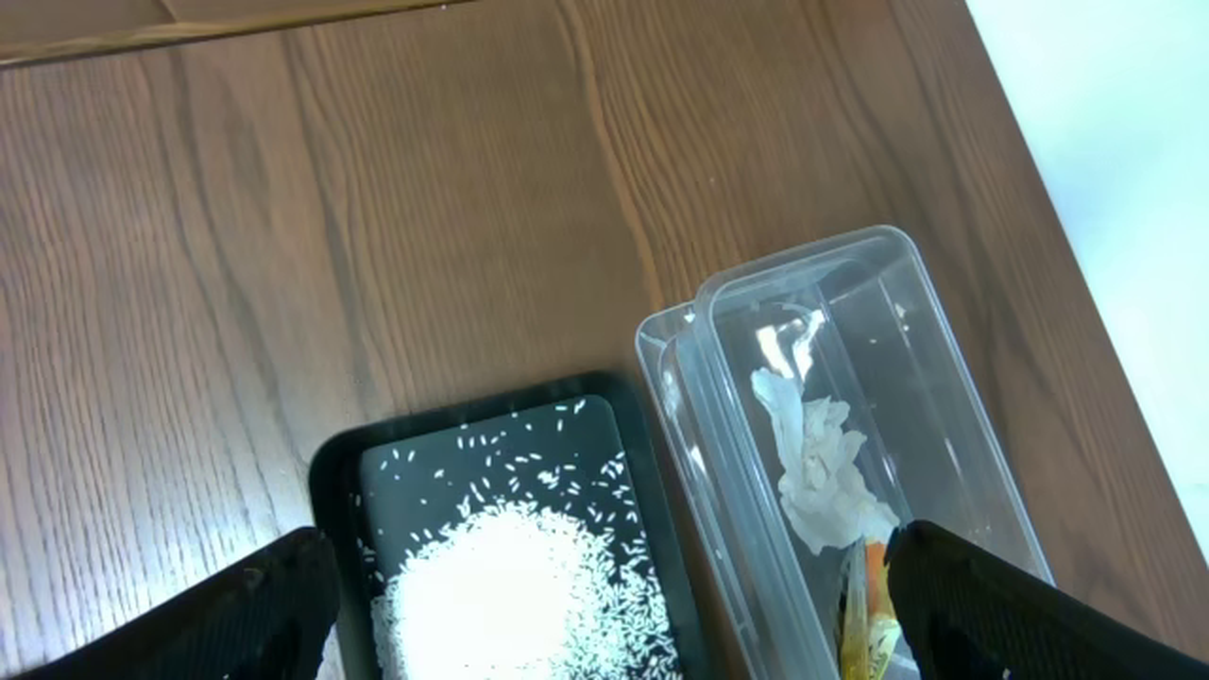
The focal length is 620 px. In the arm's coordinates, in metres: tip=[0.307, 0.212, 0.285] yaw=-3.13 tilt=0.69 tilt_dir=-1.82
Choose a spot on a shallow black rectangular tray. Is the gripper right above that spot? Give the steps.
Shallow black rectangular tray: at (337, 473)
Spot straight below the gripper: (508, 490)
Offset right in the image: about -0.100 m
Offset up in the image: about 0.010 m
Image right, in the arm's axes = (cos(yaw), sin(yaw)) = (cos(-3.13), sin(-3.13)) = (-1.000, -0.012)
Image up, in the arm's axes = (-sin(yaw), cos(yaw)) = (0.012, -1.000)
Move = offset right * image right + offset up * image up = -0.100 * (-1.000, -0.012) + 0.010 * (0.012, -1.000) = (0.100, -0.009) m
New position = tip + move = (0.307, 0.212) + (0.100, -0.009) = (0.407, 0.203) m
Length of the move = sqrt(0.100^2 + (-0.009)^2) = 0.100 m
Lined up (within 0.02 m)? 0.100 >= 0.02, so no
